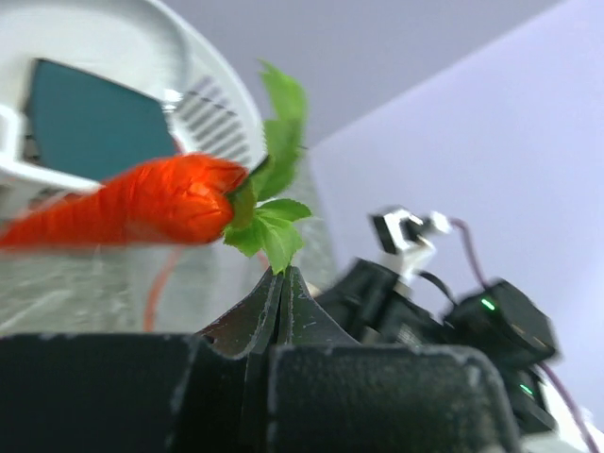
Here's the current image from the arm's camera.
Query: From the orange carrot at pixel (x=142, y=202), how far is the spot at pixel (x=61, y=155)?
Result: roughly 318 mm
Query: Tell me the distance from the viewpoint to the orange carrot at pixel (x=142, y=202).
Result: roughly 163 mm
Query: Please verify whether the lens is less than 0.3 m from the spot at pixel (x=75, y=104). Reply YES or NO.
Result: NO
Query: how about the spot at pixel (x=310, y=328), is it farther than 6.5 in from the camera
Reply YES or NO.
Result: NO
